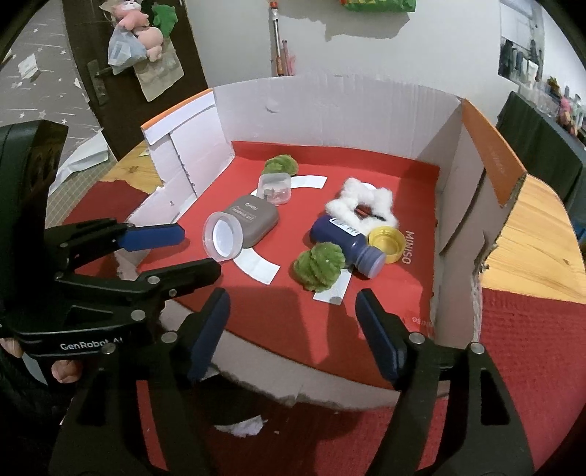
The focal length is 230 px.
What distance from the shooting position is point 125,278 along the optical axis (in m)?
0.142

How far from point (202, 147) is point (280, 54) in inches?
41.74

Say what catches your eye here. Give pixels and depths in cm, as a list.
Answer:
- fuzzy green pom-pom (321, 262): 14.1 cm
- dark blue bottle (348, 242): 15.3 cm

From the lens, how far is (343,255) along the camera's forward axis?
0.144 meters

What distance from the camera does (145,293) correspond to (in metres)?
0.091

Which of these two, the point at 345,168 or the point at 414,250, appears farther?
the point at 345,168

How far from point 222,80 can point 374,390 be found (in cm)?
166.2

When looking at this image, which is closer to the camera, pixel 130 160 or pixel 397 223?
pixel 397 223

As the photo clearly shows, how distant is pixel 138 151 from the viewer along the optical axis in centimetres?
45.1

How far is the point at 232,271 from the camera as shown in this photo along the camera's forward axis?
0.180 metres

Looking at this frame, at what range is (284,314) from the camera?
0.150 meters

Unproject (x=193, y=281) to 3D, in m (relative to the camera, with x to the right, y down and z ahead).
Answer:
(-0.057, 0.028, 0.121)

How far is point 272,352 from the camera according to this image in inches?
5.19

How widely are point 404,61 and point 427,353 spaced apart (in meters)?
1.213

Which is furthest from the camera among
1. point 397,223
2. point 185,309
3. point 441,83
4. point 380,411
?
point 441,83

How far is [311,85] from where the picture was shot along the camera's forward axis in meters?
0.192

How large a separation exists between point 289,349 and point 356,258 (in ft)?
0.247

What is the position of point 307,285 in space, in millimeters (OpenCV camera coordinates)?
(11, 36, 155)
